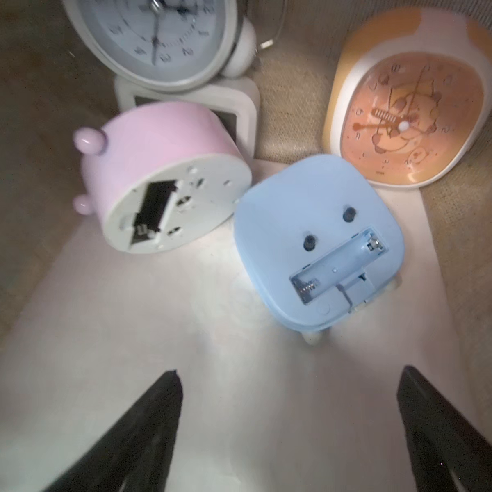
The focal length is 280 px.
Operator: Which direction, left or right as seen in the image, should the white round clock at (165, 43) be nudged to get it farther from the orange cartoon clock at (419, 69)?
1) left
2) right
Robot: 1) left
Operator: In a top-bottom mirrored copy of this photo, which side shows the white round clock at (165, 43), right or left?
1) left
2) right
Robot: 1) left
